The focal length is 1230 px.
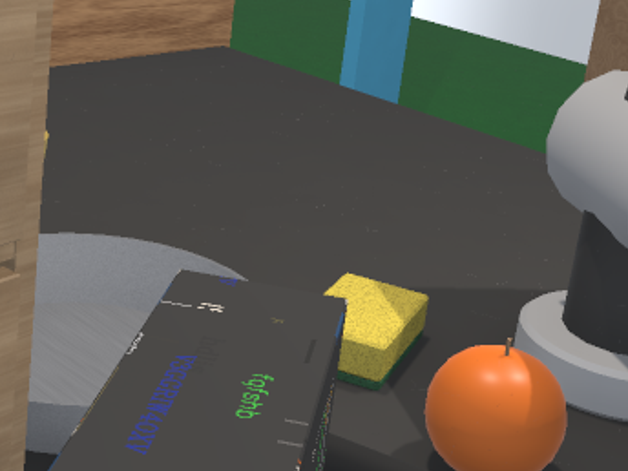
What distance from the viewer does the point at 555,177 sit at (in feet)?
2.80

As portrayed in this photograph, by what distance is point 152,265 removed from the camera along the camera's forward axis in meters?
0.87

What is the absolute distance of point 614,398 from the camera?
805 millimetres

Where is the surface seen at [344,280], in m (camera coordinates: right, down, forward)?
(0.022, 0.032, 0.887)

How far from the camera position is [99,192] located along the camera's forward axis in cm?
108.1

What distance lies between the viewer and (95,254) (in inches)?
34.27

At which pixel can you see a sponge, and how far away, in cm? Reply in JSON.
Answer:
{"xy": [376, 329], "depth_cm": 81.8}

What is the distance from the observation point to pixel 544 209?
119.4cm

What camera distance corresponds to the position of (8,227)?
0.54 metres

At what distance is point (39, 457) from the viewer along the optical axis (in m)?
0.69
